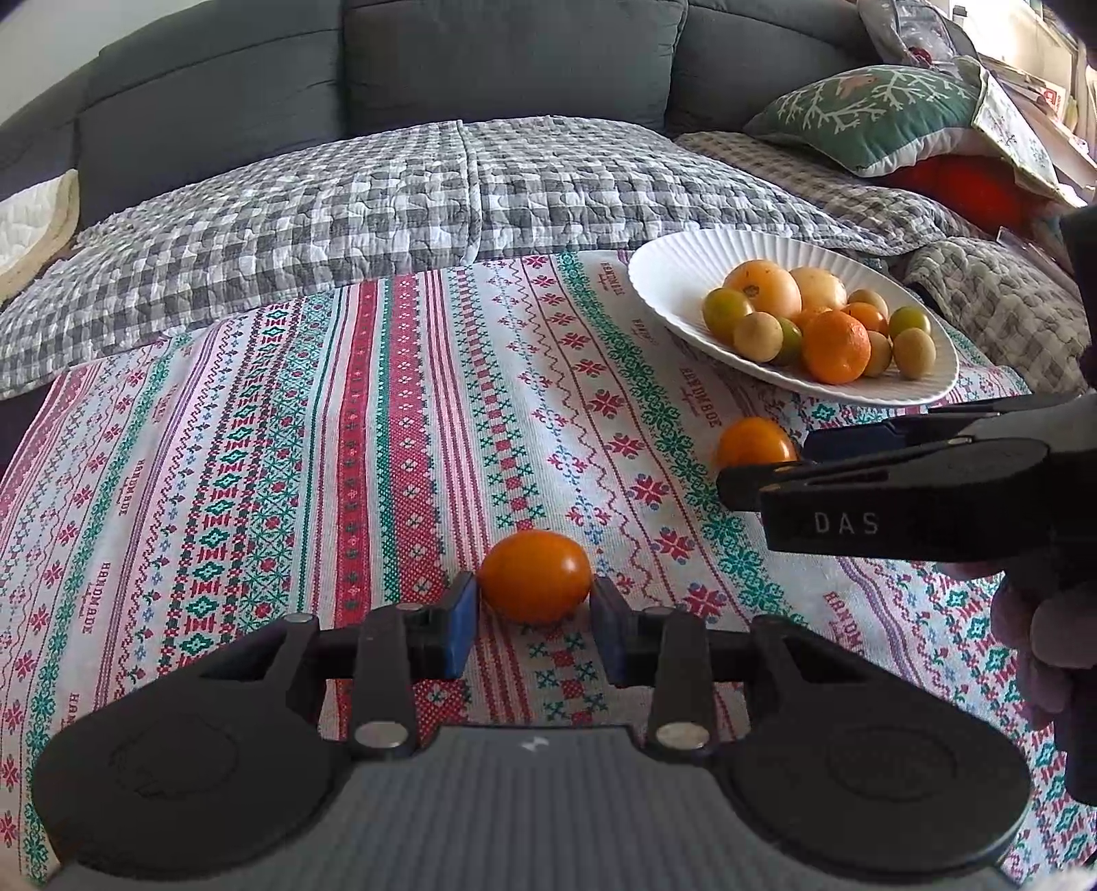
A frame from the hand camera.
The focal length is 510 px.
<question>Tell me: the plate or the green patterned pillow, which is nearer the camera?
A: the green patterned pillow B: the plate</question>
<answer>B</answer>
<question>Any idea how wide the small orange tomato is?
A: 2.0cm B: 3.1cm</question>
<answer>B</answer>
